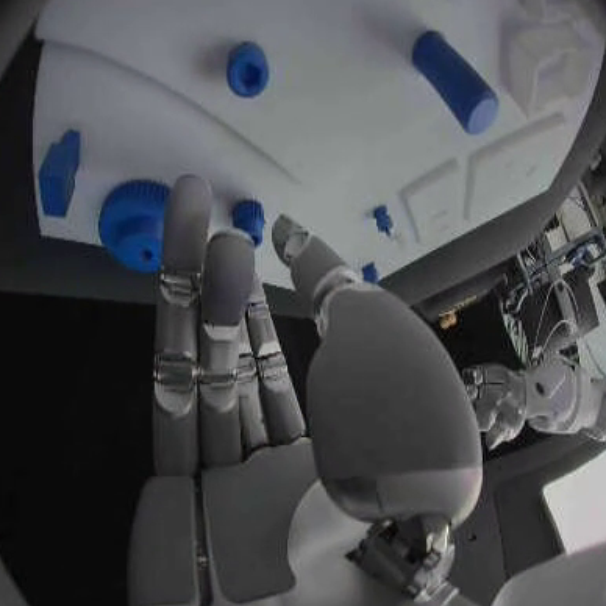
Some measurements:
pixel (341, 200) distance from lens ... 151 mm.
sensor-to-pixel (299, 186) distance ... 129 mm.
d(pixel (292, 113), pixel (361, 147)) ... 47 mm.
closest to lens, pixel (292, 113) or pixel (361, 147) ... Pixel (292, 113).
